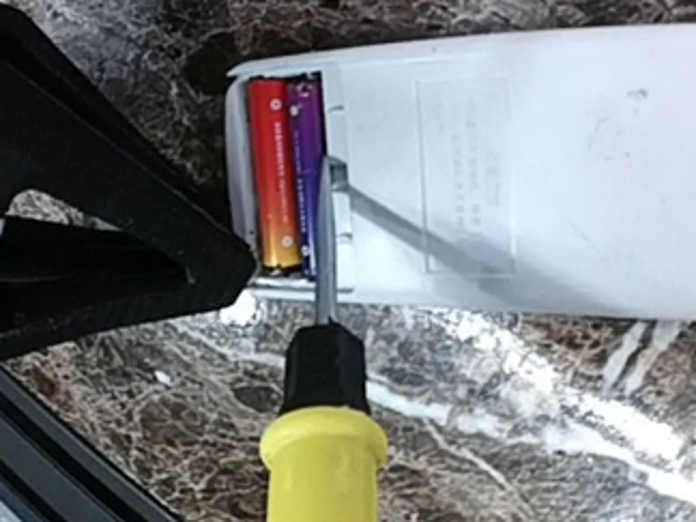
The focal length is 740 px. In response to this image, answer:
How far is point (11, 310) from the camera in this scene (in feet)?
0.46

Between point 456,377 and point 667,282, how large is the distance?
0.184 ft

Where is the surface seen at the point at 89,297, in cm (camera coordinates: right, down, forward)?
(-5.5, 0.8, 15.0)

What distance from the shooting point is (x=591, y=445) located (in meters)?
0.15

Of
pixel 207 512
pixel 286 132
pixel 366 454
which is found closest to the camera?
pixel 366 454

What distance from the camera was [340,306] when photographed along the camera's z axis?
17.5 centimetres

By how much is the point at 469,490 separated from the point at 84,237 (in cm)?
10.9

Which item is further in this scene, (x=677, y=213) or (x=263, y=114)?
(x=263, y=114)

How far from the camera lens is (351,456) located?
10.3 cm

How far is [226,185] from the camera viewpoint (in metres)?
0.18

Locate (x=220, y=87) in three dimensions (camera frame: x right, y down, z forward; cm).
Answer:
(-3.2, -4.3, 17.8)

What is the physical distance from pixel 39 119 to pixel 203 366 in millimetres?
99

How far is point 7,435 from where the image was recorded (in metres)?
0.24

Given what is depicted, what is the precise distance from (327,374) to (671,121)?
73 mm

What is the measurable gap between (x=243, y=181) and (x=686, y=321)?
0.10 m

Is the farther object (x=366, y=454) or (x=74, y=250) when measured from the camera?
(x=74, y=250)

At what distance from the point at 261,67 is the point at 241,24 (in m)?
0.02

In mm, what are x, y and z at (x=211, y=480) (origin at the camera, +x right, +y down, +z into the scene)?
(-39, 63, 204)

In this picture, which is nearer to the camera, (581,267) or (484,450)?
(581,267)

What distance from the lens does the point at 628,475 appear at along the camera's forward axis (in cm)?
15.2

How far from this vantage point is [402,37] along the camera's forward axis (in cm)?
15.6

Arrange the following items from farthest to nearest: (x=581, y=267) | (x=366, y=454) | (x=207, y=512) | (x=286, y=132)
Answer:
(x=207, y=512), (x=286, y=132), (x=581, y=267), (x=366, y=454)

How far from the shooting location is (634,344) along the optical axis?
147 millimetres
